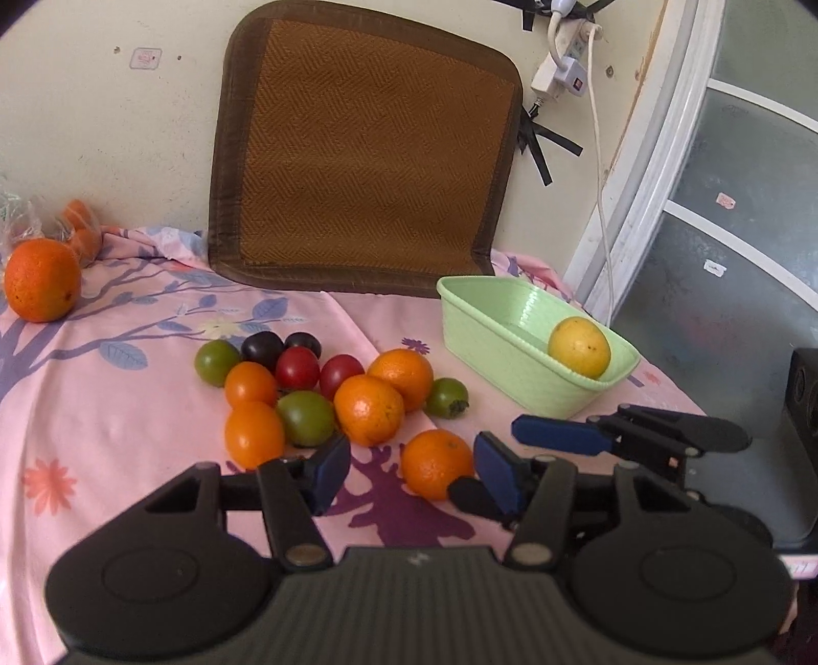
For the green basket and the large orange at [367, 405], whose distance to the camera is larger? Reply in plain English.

The green basket is the farther one.

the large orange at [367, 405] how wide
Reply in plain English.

Something like 3.7 centimetres.

